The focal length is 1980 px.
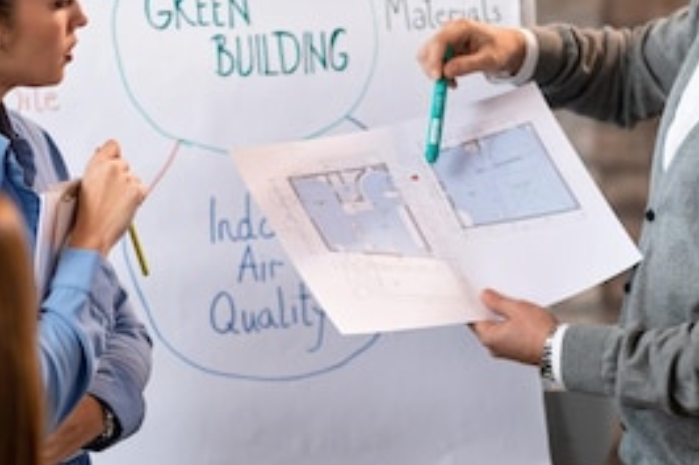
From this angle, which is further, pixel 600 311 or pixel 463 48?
pixel 600 311

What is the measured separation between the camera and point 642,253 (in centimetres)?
217

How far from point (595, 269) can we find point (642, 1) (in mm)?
1630

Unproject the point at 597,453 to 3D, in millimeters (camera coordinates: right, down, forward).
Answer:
(335, 298, 2666)

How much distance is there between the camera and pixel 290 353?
2458 mm

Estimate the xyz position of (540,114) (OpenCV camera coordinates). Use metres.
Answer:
(0.22, -0.14, 2.30)

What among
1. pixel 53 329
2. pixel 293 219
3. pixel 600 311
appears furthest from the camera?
pixel 600 311

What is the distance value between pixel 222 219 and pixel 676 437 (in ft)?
2.18

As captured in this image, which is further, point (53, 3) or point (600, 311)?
point (600, 311)

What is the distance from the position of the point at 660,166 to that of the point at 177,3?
67 centimetres

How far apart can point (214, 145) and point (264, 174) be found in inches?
9.4

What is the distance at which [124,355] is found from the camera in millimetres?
2119

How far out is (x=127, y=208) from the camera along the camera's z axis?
6.55ft

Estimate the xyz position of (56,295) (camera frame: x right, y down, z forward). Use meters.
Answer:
(-0.28, 0.06, 1.90)

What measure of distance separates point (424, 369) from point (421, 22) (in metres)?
0.44

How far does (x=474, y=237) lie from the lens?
7.32 ft

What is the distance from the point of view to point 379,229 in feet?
7.28

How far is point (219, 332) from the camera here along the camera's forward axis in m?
2.45

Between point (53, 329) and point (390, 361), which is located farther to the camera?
point (390, 361)

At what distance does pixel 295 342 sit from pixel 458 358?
209mm

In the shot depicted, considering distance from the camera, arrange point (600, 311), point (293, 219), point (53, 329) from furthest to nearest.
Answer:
point (600, 311), point (293, 219), point (53, 329)

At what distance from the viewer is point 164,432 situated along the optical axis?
2.45m

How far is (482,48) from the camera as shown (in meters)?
2.35
